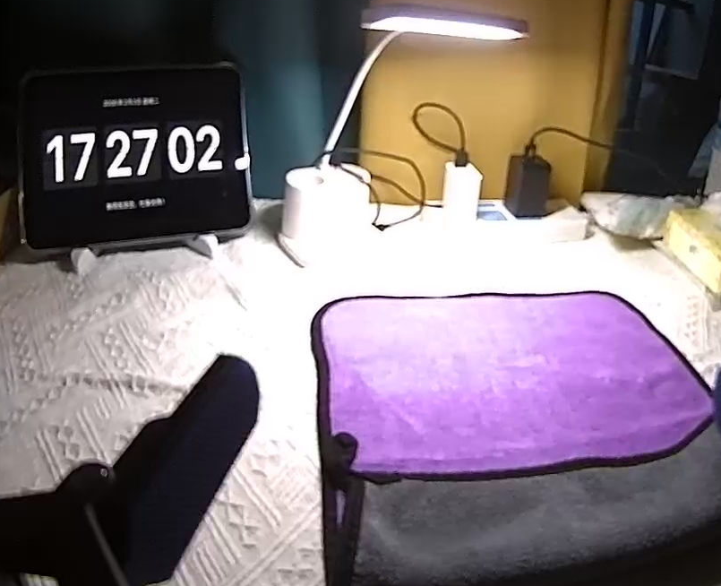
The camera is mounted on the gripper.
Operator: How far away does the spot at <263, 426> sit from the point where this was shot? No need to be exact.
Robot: 37 centimetres.
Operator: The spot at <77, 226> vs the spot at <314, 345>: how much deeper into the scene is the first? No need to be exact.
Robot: 7 centimetres.
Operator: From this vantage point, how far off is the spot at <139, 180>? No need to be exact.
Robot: 53 centimetres.
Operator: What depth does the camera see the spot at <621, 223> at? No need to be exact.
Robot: 58 centimetres.
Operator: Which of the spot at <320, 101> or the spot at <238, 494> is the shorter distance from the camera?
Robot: The spot at <238, 494>.
